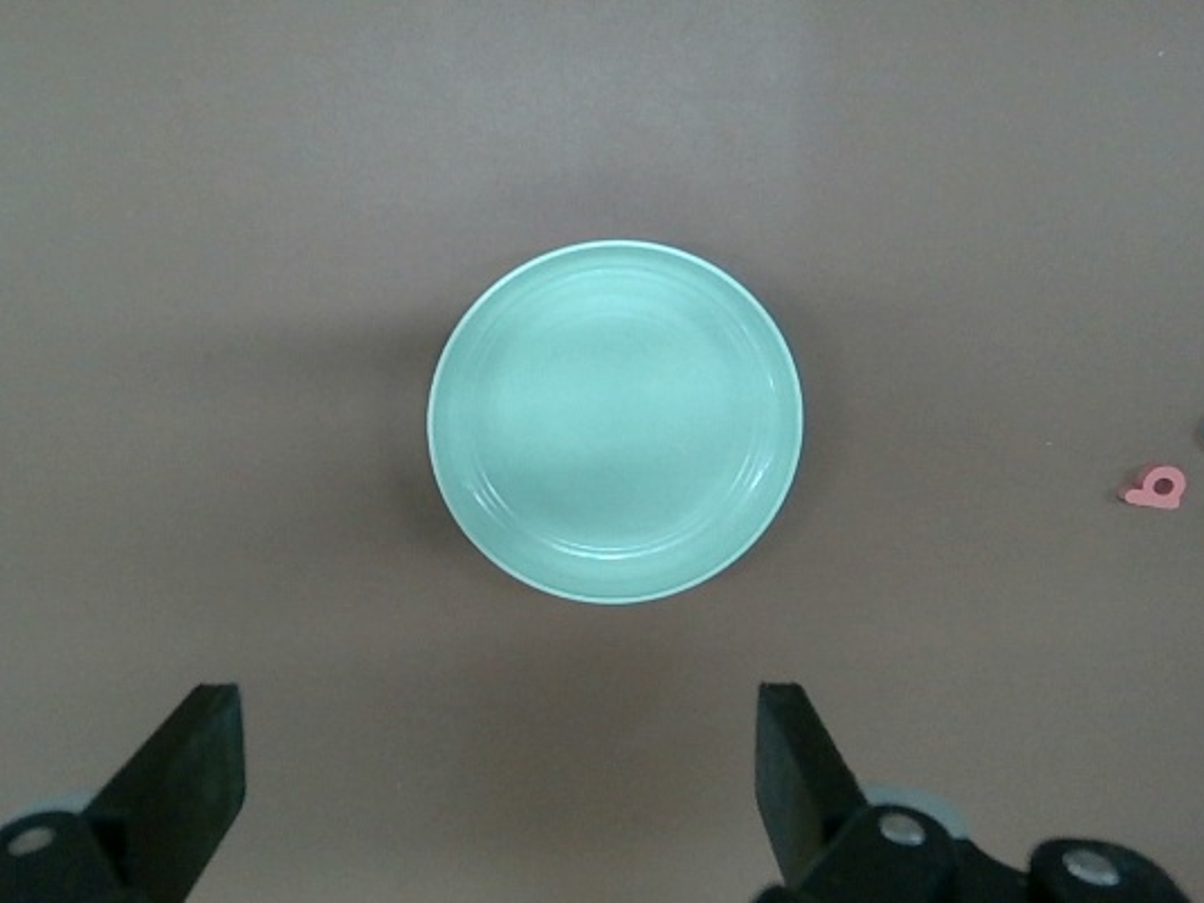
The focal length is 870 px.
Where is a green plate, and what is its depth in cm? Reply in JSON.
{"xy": [618, 418], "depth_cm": 47.8}
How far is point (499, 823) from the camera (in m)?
0.53
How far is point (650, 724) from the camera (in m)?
0.52
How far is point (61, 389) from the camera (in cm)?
47.1
